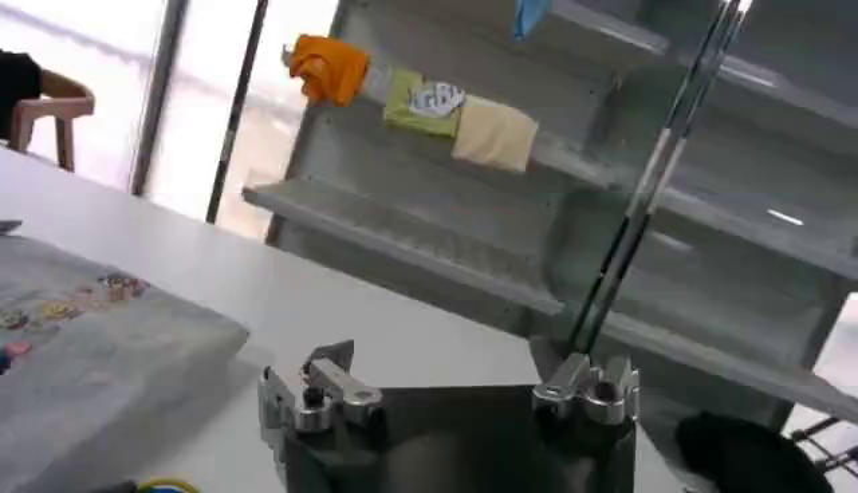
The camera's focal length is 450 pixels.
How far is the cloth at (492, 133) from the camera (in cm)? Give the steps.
True span ≈ 18.4 cm
Opposite edges: (460, 125), (531, 143)
Apparent span = √((531 − 460)² + (143 − 125)²) = 73 px
Depth = focal length × true span ÷ apparent span = 450 × 18.4 ÷ 73 = 113.4 cm
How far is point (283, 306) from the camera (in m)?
0.485
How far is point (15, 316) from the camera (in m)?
0.272
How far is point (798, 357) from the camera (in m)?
1.574
